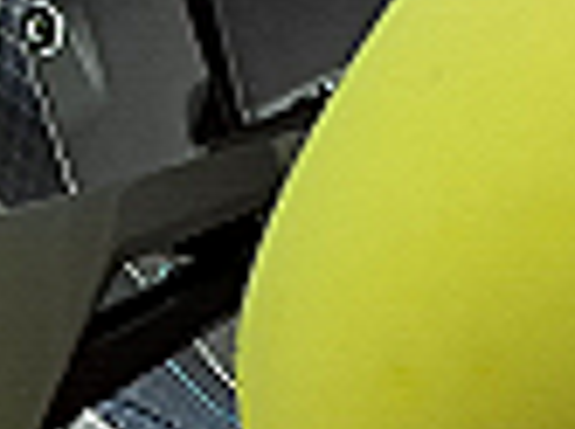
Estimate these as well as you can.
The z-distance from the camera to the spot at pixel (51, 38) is 0.63 metres.
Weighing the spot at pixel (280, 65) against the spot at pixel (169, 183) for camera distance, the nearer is the spot at pixel (169, 183).
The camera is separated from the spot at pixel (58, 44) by 0.63 metres.
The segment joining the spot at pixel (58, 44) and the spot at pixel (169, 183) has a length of 0.44 metres.
